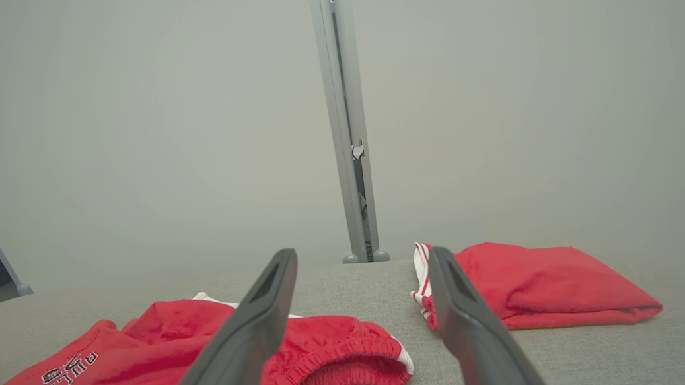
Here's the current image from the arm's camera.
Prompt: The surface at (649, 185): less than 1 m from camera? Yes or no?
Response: yes

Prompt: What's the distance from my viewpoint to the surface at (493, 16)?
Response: 0.593 m

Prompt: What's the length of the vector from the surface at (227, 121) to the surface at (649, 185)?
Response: 0.882 m

